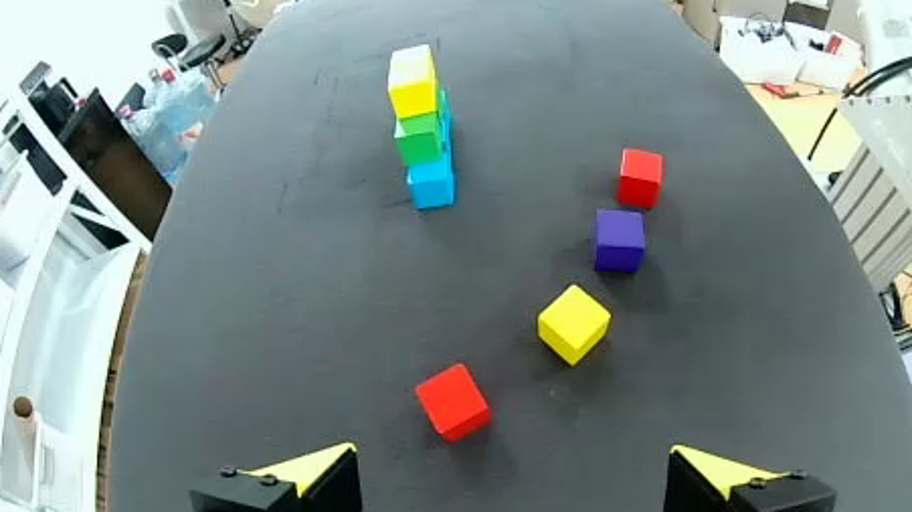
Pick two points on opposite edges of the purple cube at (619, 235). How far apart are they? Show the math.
Real size ≈ 3.9 cm
Edge pixels: (619, 211), (619, 270)
Apparent size = 270 - 211 = 59 px
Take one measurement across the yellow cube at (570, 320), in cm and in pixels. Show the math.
Real size ≈ 3.4 cm
Edge pixels: (551, 303), (594, 343)
Apparent size = √((594 - 551)² + (343 - 303)²) = 59 px
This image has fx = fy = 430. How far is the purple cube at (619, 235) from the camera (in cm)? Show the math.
Depth = focal length · real size / apparent size = 430 · 3.9 / 59 = 28.4 cm
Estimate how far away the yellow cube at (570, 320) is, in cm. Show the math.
Depth = focal length · real size / apparent size = 430 · 3.4 / 59 = 24.8 cm
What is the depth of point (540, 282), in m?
0.288
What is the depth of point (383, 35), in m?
0.494
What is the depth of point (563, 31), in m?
0.457
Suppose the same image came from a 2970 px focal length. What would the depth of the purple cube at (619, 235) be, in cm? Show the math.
Depth = focal length · real size / apparent size = 2970 · 3.9 / 59 = 196.3 cm
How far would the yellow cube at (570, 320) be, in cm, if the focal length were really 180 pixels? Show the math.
Depth = focal length · real size / apparent size = 180 · 3.4 / 59 = 10.4 cm
